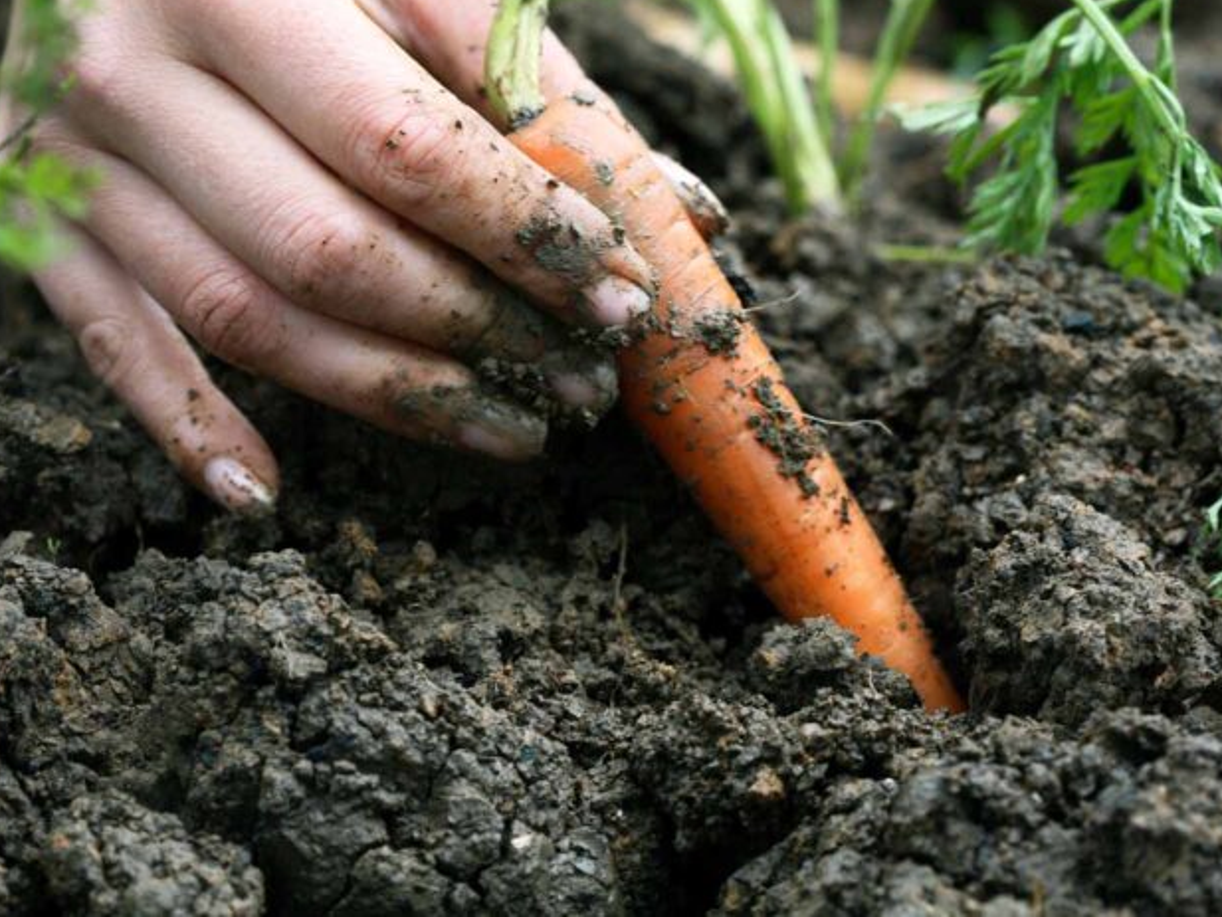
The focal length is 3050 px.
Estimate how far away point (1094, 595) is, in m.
0.533
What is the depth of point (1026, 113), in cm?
59.6
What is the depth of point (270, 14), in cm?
54.7
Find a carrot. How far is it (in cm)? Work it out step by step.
Pixel: (731, 408)
Edges: (555, 103), (931, 708)
Span in the image = sqrt((931 - 555)^2 + (708 - 103)^2) = 712 px
Real span: about 13.5 cm
Depth = focal length * real span / span in the image = 3050 * 13.5 / 712 = 57.8 cm
